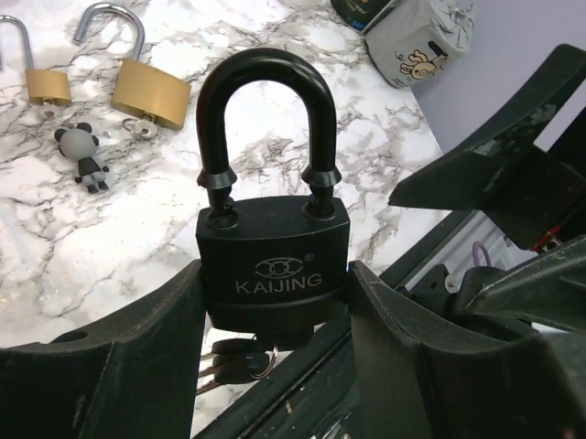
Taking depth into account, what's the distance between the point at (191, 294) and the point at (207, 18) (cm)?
approx 40.9 cm

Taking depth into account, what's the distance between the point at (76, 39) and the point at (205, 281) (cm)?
approx 32.5 cm

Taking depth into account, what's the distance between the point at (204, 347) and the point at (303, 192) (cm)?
approx 20.7 cm

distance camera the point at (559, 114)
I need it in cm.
Roughly 52.8 cm.

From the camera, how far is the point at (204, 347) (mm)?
The point at (204, 347) sits about 331 mm away.

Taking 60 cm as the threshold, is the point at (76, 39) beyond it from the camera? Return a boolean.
false

